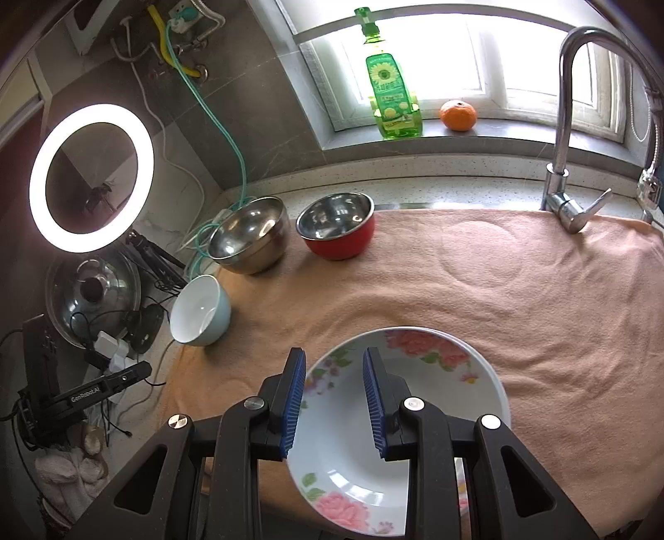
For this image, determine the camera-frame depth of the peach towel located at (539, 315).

8.4 in

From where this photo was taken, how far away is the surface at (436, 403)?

7.7 in

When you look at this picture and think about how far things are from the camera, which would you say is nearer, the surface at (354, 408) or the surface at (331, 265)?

the surface at (354, 408)

